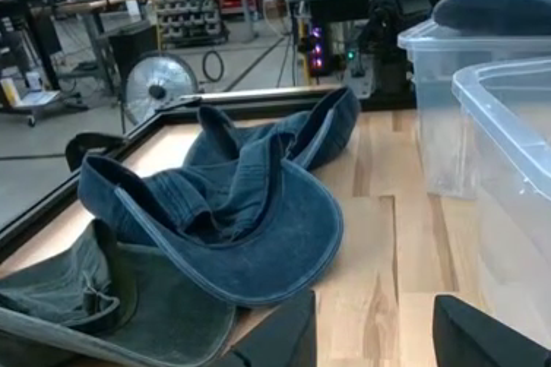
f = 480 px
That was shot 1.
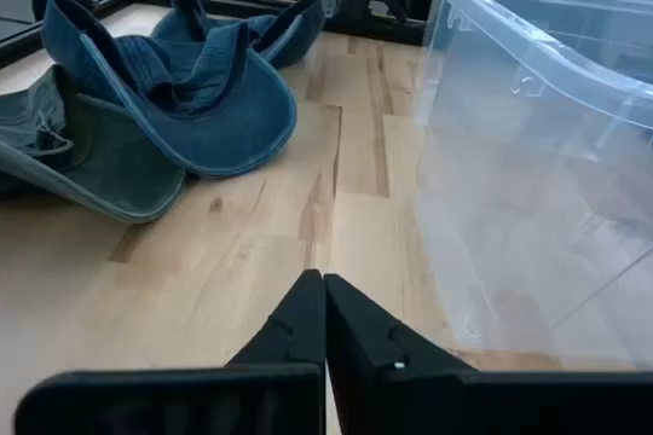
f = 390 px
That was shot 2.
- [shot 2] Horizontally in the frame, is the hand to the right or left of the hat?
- Right
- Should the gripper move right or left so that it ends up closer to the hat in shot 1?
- Left
